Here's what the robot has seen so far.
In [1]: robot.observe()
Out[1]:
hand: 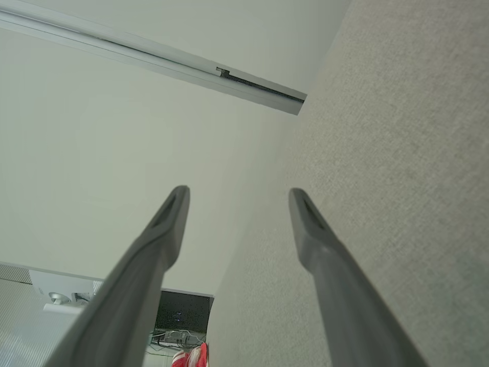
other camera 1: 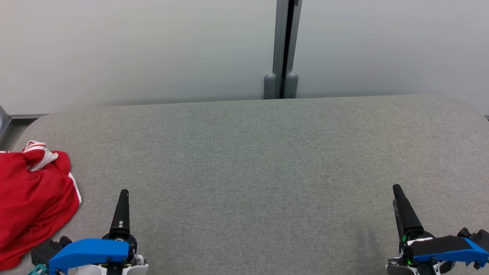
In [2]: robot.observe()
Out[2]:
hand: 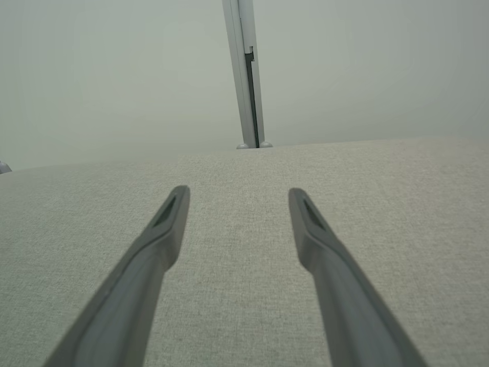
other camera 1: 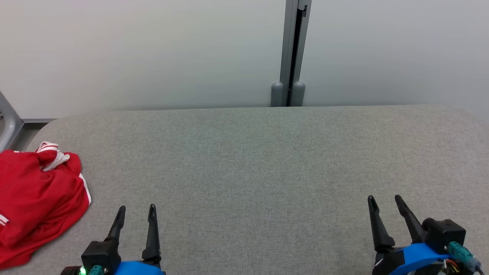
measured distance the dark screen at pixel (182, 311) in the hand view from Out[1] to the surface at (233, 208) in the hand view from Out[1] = 178.3 centimeters
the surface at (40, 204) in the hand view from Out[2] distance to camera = 37.7 centimeters
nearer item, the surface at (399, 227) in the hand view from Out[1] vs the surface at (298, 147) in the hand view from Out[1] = the surface at (399, 227) in the hand view from Out[1]
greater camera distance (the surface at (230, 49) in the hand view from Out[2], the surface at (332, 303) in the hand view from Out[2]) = the surface at (230, 49) in the hand view from Out[2]
